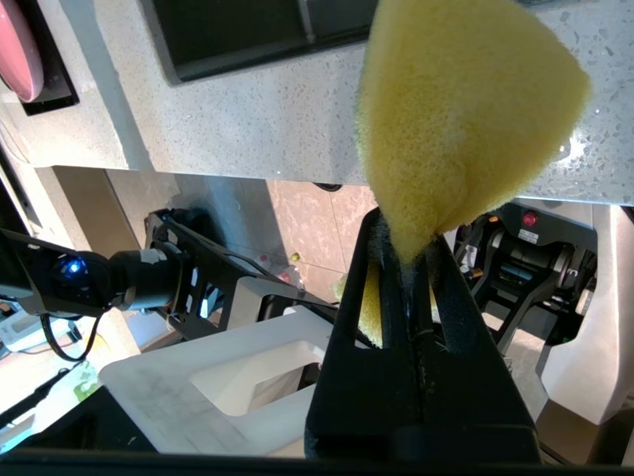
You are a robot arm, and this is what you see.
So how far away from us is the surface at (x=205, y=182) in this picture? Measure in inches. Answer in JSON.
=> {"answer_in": 94.2}
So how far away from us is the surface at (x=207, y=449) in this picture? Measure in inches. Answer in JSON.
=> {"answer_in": 11.2}
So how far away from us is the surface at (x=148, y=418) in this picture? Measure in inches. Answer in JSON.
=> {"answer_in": 11.7}
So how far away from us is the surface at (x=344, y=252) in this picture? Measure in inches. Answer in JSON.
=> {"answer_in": 69.9}
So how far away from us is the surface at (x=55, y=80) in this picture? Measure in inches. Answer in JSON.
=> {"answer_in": 27.0}
